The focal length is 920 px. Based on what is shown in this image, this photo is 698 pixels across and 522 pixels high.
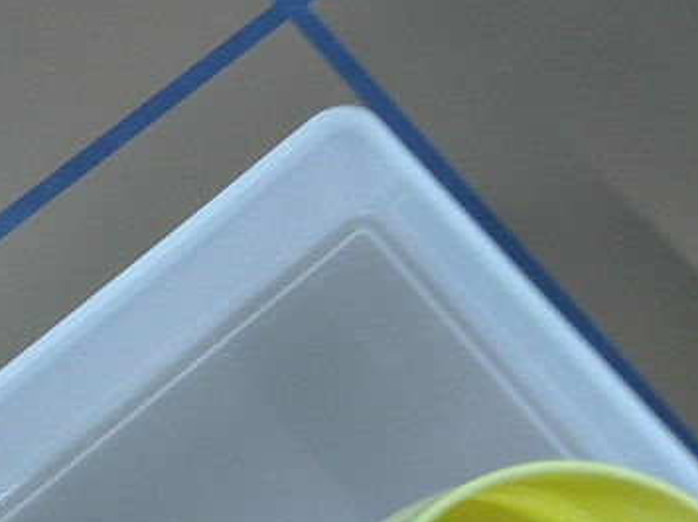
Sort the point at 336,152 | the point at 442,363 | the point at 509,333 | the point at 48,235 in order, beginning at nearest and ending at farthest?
the point at 336,152, the point at 509,333, the point at 442,363, the point at 48,235

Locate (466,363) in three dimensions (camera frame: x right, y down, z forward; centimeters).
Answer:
(4.5, 3.9, 36.1)

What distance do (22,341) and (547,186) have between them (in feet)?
0.736

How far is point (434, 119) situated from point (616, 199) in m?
0.078

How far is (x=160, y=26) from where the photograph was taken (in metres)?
0.398

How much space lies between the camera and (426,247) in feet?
1.124

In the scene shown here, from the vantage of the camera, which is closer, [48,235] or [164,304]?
[164,304]

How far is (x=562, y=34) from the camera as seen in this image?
0.383 meters

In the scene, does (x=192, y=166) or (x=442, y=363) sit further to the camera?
(x=192, y=166)

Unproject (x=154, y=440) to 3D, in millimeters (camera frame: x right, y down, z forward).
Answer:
(-77, 71, 365)

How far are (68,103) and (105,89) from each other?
0.059 ft

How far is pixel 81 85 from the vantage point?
0.396 m

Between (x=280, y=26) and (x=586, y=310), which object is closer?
(x=586, y=310)

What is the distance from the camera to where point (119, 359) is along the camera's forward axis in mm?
326

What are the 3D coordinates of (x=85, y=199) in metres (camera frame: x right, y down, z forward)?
(-0.113, -0.026, 0.386)

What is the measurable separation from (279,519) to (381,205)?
12.6 centimetres

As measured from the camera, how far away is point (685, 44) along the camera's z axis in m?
0.378

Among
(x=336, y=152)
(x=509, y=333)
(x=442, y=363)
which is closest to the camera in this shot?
(x=336, y=152)

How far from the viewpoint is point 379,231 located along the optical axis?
371mm

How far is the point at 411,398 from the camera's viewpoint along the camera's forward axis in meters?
0.360

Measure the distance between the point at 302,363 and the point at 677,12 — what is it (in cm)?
20.9

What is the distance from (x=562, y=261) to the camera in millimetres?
366

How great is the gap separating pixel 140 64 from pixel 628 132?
207mm
